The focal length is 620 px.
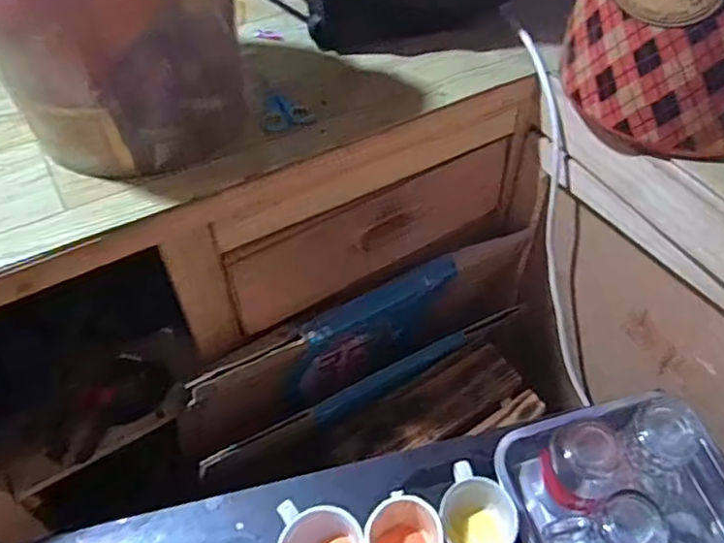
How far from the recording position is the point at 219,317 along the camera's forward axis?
763mm

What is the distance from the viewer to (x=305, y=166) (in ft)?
2.164

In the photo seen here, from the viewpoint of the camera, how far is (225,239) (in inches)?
27.11

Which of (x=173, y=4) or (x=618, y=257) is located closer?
(x=173, y=4)

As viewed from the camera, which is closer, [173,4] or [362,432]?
[173,4]

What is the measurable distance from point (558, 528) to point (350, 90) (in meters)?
0.557

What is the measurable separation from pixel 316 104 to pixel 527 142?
0.316m

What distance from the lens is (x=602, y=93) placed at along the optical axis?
0.648 m

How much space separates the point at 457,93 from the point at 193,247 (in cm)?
35.4

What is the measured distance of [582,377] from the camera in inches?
38.20

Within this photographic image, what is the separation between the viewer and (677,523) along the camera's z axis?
694 millimetres

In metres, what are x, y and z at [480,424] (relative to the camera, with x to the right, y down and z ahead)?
(0.184, 0.229, 0.943)

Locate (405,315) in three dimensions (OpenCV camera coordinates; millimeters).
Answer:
(74, 67, 988)

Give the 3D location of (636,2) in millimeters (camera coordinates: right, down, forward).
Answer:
(269, -263, 553)

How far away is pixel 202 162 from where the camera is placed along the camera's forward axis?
2.170 ft

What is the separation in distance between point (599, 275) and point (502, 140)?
24.0cm

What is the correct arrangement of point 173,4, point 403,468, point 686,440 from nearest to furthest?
point 173,4, point 686,440, point 403,468

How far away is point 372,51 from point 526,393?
55.2 cm

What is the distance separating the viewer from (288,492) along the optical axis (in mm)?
743

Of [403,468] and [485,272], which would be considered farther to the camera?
[485,272]

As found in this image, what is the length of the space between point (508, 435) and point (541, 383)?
0.366 m

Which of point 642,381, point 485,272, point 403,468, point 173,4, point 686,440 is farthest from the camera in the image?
point 485,272

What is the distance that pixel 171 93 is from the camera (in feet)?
1.988
